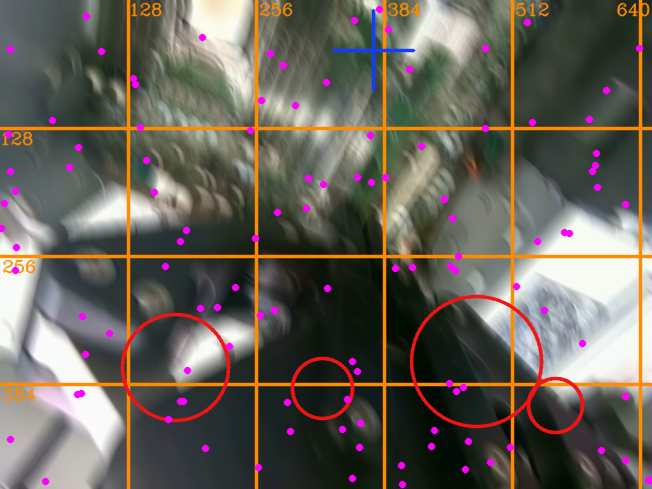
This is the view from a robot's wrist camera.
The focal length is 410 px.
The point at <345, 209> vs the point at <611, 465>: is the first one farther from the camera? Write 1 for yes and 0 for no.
1

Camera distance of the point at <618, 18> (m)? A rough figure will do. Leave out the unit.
0.21

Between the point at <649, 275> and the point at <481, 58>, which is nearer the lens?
point at <649, 275>

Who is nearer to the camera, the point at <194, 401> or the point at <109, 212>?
point at <194, 401>

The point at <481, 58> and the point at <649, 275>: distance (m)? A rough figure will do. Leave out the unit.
0.19

